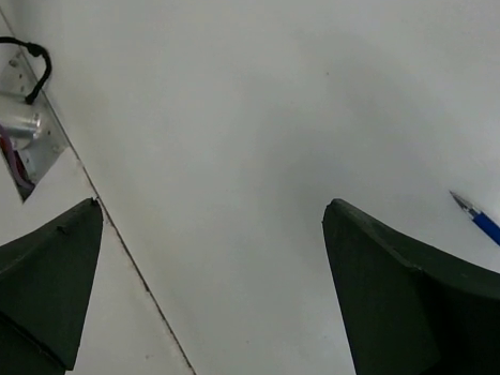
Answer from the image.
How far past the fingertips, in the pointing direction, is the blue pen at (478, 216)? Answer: approx. 3.4 in
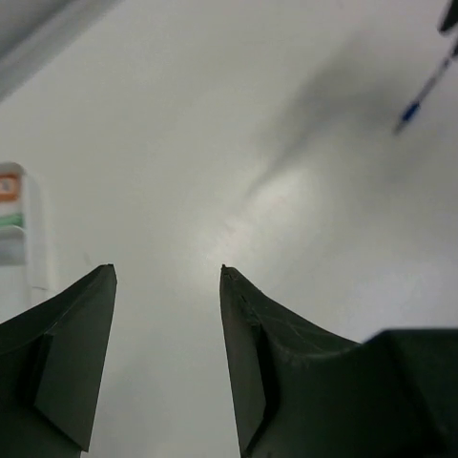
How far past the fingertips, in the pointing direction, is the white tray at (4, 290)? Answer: approx. 4.9 in
